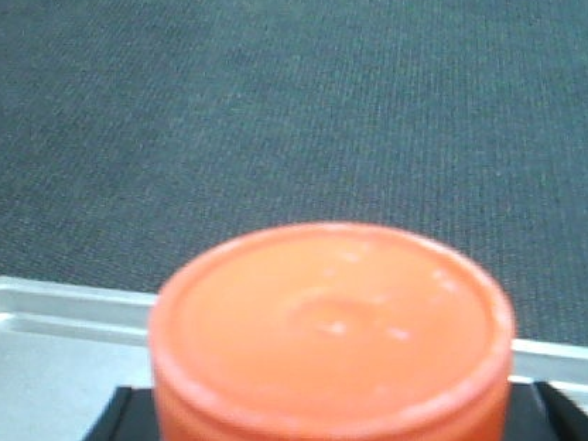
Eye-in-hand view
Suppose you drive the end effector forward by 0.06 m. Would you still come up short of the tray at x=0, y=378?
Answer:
no
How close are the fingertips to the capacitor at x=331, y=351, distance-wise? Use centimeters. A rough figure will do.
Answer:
5 cm
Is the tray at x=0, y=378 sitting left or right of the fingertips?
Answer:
left
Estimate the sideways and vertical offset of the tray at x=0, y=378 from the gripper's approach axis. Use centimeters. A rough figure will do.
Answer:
left 8 cm, down 2 cm
